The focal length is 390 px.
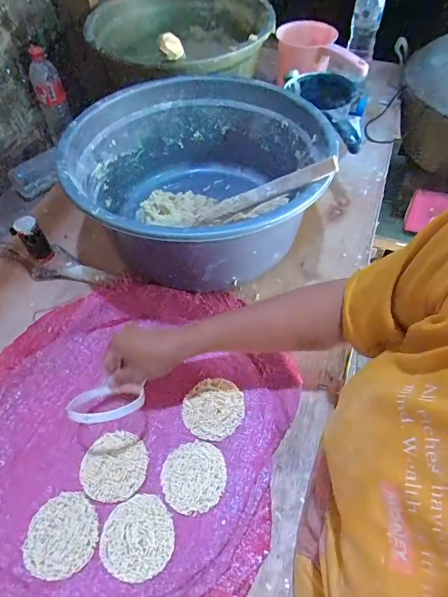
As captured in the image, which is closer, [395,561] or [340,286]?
[395,561]

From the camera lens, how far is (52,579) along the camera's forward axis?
1.333 feet

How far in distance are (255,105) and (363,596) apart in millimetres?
727

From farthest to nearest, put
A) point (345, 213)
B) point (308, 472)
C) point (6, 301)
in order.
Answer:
point (345, 213)
point (6, 301)
point (308, 472)

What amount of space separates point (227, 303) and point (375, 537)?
0.407m

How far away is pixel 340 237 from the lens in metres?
0.710

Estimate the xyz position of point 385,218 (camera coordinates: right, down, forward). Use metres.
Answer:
(0.489, -0.243, 1.169)

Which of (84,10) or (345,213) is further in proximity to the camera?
(84,10)

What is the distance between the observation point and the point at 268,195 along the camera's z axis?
0.562 metres

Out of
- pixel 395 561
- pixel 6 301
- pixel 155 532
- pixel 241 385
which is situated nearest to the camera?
pixel 395 561

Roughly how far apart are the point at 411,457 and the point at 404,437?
1.4 cm

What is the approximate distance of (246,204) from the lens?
1.918 ft

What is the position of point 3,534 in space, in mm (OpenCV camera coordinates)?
(-248, 265, 434)

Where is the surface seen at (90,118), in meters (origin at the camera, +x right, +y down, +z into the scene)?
(-0.224, -0.304, 0.649)

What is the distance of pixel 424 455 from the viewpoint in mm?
250

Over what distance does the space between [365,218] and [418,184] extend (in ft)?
1.392

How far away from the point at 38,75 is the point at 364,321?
3.081 ft

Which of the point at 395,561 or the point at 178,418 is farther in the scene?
the point at 178,418

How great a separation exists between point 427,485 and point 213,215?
478 mm

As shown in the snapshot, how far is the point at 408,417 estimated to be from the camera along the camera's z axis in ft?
0.877

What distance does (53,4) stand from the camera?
939 mm

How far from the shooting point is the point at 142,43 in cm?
102.6

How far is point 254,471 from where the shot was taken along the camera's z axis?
47.2 cm
